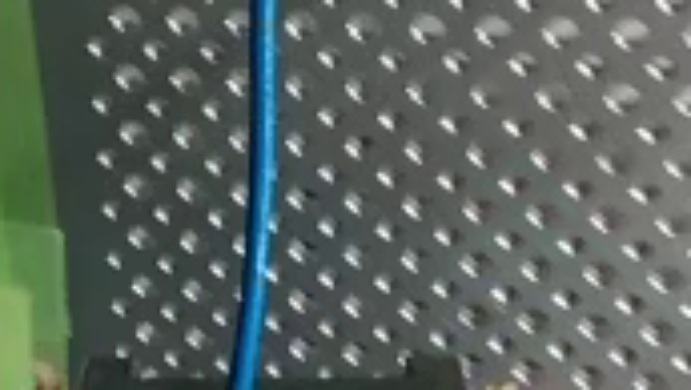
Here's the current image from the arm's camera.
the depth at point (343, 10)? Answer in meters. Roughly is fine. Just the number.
0.38
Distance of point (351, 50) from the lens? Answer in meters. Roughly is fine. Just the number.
0.39
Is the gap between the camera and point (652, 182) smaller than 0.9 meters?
yep
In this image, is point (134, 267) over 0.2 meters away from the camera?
yep
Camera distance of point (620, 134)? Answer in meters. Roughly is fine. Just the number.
0.38
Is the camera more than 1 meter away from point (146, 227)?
nope
